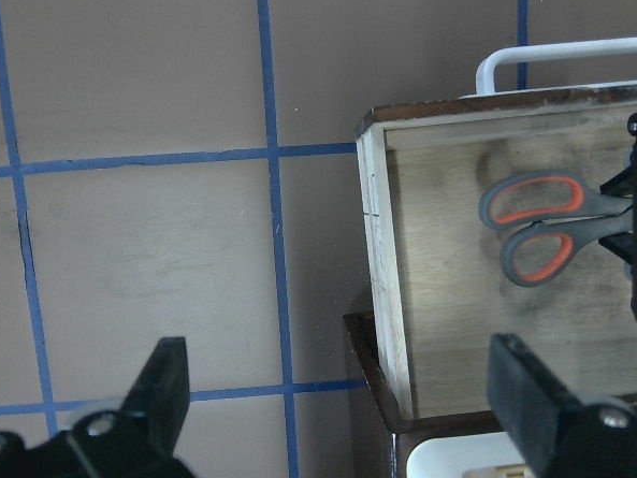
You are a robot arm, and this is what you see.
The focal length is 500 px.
**From the tips of the fingers, how far is it to the scissors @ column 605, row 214?**
28.3 cm.

